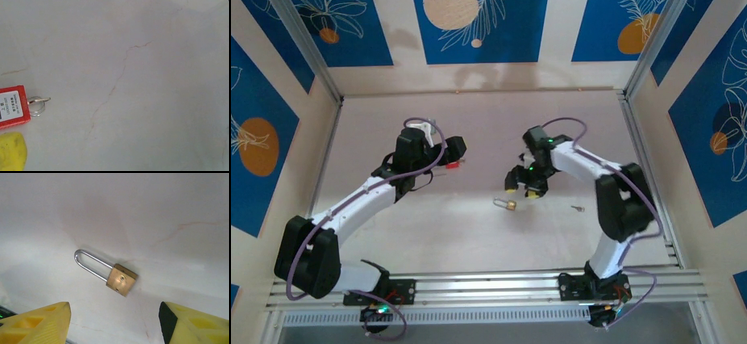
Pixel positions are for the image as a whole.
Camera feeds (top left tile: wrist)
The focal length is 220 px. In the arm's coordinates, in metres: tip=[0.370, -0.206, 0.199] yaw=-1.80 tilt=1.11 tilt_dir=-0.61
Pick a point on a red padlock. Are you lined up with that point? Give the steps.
Red padlock: at (1, 109)
Going straight down, the gripper lands at: (20, 170)
Error right in the image ≈ -0.034 m
Error up in the image ≈ 0.051 m
Image right, in the arm's axes = (cos(yaw), sin(yaw)) = (cos(-1.80), sin(-1.80)) = (-0.227, -0.974)
Image up, in the arm's axes = (-sin(yaw), cos(yaw)) = (0.974, -0.227)
Move = error right × image right + error up × image up = -0.034 × (-0.227, -0.974) + 0.051 × (0.974, -0.227) = (0.057, 0.022) m
Target = tip + move = (0.370, -0.206) + (0.057, 0.022) = (0.427, -0.184) m
Length of the move = √(0.057² + 0.022²) = 0.061 m
Lined up (within 0.02 m)? 0.061 ≥ 0.02, so no
